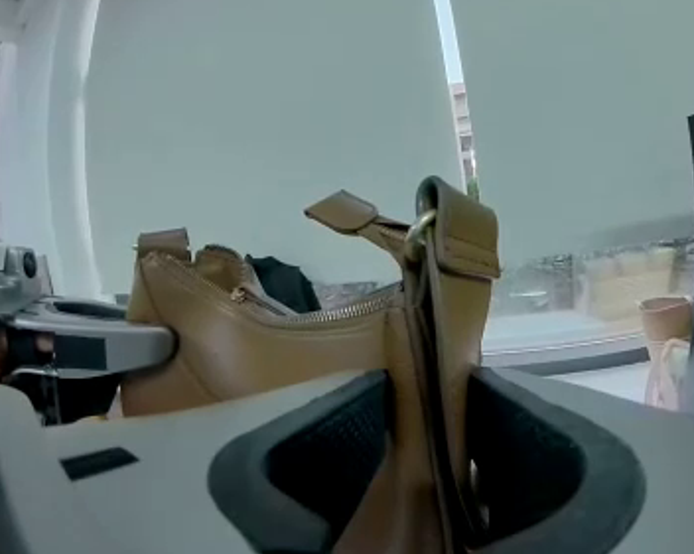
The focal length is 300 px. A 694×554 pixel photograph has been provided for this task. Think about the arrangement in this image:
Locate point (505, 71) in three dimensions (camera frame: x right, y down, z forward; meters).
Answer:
(0.336, -0.458, 0.494)

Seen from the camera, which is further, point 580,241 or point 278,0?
point 278,0

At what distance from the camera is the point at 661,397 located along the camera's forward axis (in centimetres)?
43.3

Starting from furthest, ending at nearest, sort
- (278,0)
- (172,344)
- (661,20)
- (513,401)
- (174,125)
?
1. (174,125)
2. (278,0)
3. (661,20)
4. (172,344)
5. (513,401)

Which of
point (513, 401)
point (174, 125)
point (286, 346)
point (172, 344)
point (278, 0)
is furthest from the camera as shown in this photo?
point (174, 125)

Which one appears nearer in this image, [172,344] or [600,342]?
[172,344]

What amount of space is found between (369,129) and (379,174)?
4.76 inches

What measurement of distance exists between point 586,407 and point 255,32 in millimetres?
1089

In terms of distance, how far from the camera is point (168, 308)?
19.5cm

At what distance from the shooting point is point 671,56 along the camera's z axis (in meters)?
0.292

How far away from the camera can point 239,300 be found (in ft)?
0.601

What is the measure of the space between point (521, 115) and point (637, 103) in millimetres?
293

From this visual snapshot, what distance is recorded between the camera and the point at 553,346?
775 millimetres

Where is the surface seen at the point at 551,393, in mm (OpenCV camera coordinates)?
(55, 36, 71)

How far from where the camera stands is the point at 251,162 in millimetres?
871

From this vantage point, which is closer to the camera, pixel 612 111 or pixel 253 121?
pixel 612 111

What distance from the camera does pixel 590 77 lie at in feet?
1.349

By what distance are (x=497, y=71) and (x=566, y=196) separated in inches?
13.17

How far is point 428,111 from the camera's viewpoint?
62.5cm

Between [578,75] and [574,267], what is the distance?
1.972 feet

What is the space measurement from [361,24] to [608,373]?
1.208m

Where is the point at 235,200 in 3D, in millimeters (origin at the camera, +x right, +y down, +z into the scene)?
(-359, -231, 936)

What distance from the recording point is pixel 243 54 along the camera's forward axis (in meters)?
0.779
